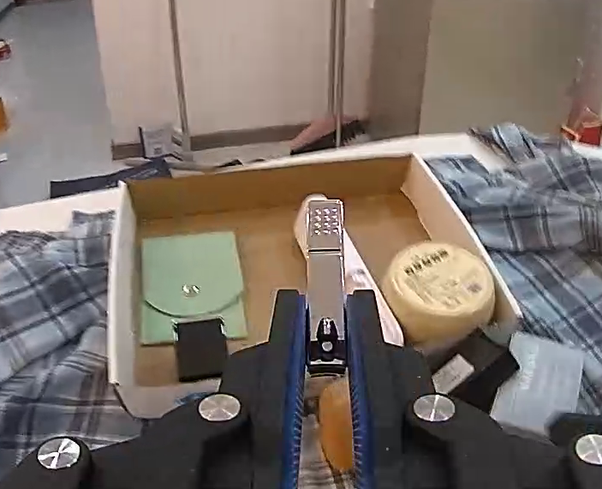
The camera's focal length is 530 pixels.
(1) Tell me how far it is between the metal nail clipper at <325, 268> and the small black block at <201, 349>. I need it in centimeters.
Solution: It's about 18.3 centimeters.
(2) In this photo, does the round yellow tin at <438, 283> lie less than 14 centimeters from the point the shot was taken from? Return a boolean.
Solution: false
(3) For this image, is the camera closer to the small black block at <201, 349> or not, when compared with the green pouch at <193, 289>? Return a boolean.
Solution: true
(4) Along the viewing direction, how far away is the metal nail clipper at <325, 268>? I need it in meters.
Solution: Depth: 0.128 meters.
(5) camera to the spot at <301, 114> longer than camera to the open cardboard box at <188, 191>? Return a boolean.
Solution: true
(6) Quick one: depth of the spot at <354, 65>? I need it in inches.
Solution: 69.7 inches or so.
